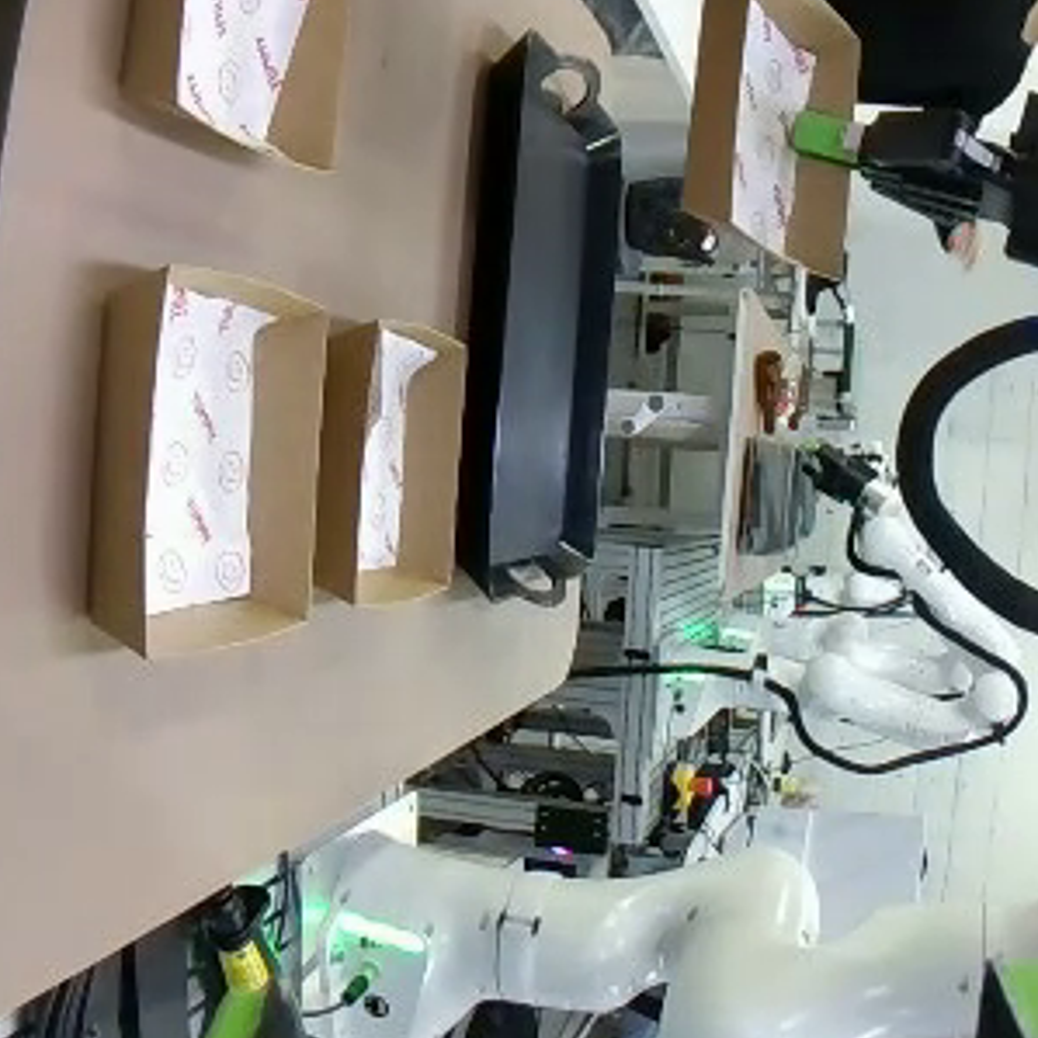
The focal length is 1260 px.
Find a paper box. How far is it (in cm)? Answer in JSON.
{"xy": [362, 428], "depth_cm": 60.1}
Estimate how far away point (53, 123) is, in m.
0.385
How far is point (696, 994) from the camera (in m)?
0.954
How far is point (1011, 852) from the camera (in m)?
4.511
